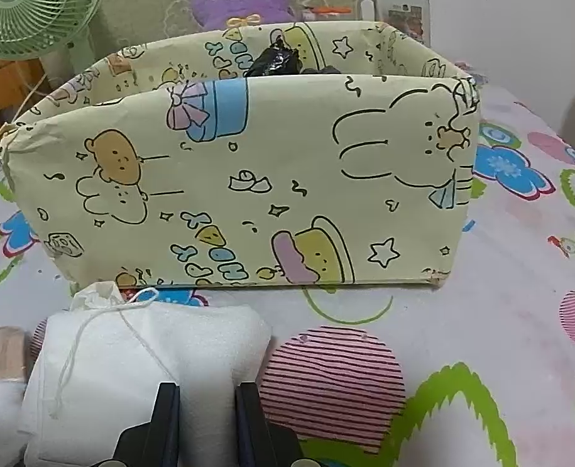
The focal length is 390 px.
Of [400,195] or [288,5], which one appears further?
[288,5]

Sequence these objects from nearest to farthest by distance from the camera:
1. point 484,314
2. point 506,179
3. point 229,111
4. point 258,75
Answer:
point 229,111, point 484,314, point 258,75, point 506,179

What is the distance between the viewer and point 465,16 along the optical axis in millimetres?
540

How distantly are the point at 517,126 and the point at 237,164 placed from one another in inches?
13.49

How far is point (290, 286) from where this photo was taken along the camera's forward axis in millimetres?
182

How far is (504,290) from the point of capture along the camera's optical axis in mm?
174

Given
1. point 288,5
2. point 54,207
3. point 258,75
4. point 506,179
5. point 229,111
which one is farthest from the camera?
point 288,5

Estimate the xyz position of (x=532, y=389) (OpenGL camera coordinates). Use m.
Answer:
(0.108, -0.058, -0.131)

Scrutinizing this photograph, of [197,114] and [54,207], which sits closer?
[197,114]

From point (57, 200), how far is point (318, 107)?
11.0 cm

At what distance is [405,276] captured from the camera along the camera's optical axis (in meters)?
0.17

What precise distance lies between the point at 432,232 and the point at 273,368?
0.281 feet

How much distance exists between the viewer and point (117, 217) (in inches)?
5.93

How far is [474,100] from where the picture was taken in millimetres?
118

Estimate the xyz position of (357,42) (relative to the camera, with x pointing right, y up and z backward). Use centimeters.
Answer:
(5.2, 13.0, -23.8)

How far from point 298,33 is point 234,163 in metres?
0.15

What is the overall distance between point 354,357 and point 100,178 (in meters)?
0.12

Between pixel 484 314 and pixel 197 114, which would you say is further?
pixel 484 314

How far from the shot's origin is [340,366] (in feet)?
0.48

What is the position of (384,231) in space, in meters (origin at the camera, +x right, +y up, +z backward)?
(0.039, 0.002, -0.152)

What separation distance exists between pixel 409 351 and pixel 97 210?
0.14 metres

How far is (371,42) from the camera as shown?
238 mm

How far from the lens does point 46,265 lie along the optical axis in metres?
0.21
